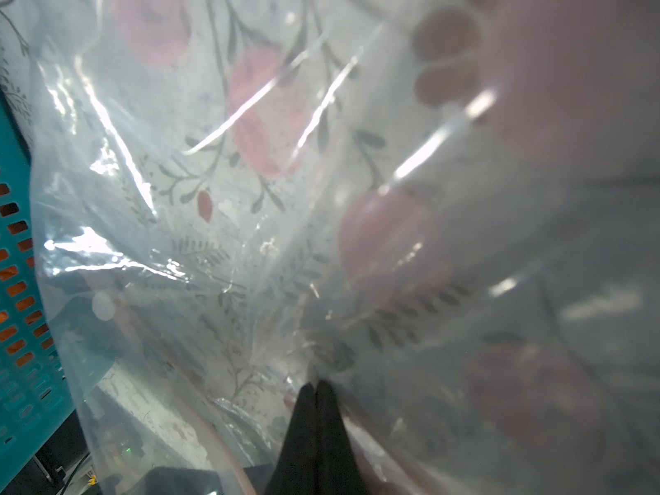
Please estimate how far the zip-top bag at (236, 214) lies from point (279, 295). I need it in inches. Answer in JSON.
Answer:
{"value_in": 1.1}
Find the depth of point (245, 381). I need it in inches. Answer in JSON.
Answer:
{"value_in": 4.7}
Camera-to-point (365, 283) range, in inches? Answer in JSON.
Answer:
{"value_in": 2.8}
Depth to point (279, 295), please. I need it in inches. Answer in JSON.
Answer:
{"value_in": 3.5}
Let me know whether the zip-top bag at (236, 214) is farther from the camera than 8 inches. Answer in JSON.
Answer:
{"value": false}
